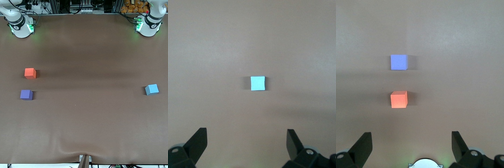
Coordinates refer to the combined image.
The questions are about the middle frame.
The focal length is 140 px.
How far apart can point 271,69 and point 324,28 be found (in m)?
0.303

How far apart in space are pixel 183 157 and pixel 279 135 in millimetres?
626

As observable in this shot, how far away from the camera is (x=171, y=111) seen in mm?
675

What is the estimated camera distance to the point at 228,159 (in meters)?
0.684

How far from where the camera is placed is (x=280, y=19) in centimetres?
61.3

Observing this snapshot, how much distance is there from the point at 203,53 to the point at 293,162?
64.3 centimetres

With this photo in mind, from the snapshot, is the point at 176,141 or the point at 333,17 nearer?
the point at 333,17

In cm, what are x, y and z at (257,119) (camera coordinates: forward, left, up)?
(66.0, -2.8, -17.3)

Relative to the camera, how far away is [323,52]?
2.028ft

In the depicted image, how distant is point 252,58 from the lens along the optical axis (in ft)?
2.086

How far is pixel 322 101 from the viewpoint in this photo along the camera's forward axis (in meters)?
0.638

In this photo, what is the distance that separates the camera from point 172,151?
103 millimetres

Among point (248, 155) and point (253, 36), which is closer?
point (253, 36)

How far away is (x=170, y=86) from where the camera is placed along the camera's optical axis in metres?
0.664

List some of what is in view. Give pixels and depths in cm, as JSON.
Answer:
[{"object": "table", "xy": [247, 140], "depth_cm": 67.1}]

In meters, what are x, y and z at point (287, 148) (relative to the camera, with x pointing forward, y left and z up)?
(0.148, -0.040, -0.072)

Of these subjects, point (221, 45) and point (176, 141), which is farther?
point (176, 141)

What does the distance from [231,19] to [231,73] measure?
0.802 ft
